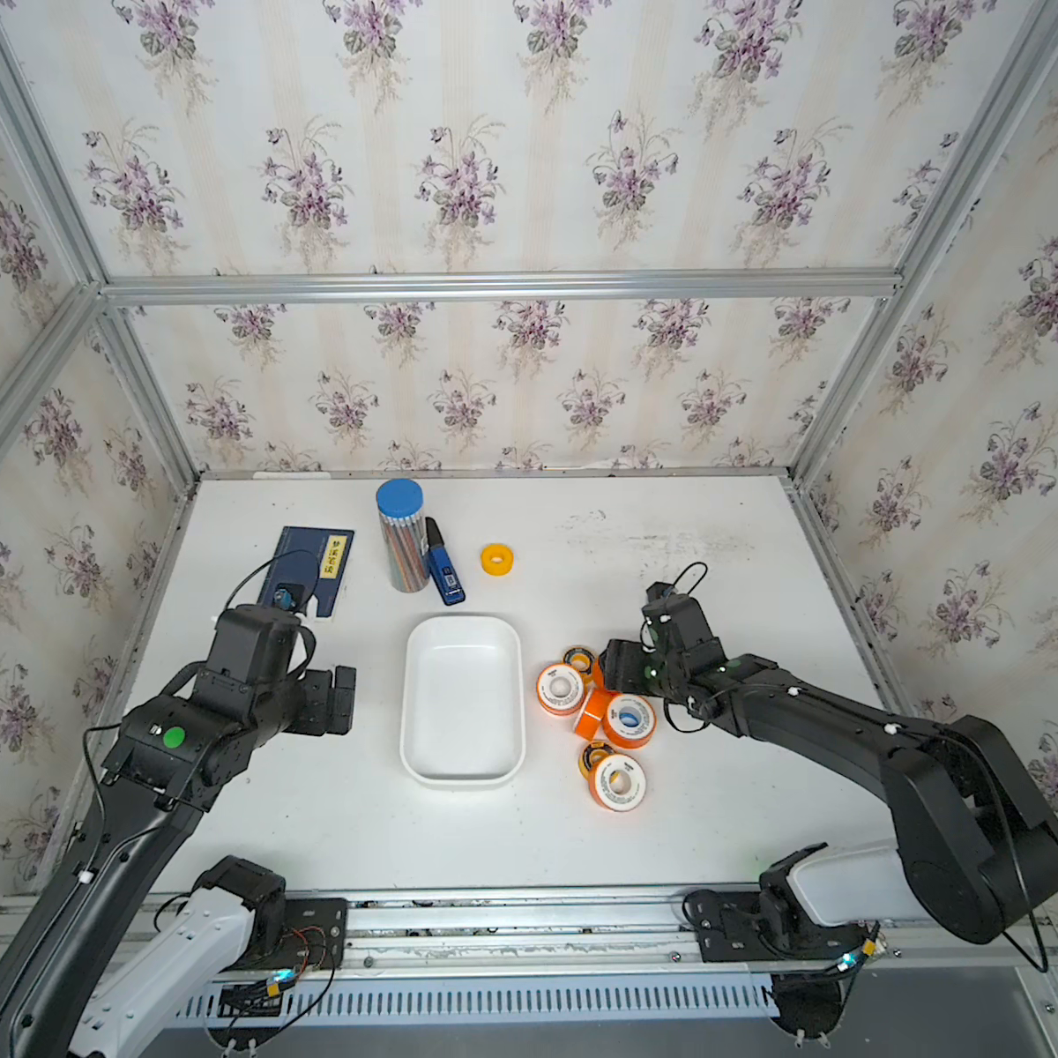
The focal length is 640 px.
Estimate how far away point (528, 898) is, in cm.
78.5
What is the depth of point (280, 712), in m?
0.584
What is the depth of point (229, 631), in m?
0.525
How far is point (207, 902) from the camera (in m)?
0.631
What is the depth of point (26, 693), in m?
0.831
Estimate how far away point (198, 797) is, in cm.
47.0
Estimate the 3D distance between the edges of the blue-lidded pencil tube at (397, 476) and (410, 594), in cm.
21.3
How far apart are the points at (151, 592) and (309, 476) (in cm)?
35.1
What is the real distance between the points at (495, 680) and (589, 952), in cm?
35.6
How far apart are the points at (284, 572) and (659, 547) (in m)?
0.645
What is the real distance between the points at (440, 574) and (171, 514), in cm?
56.1
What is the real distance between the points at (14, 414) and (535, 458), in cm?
83.0
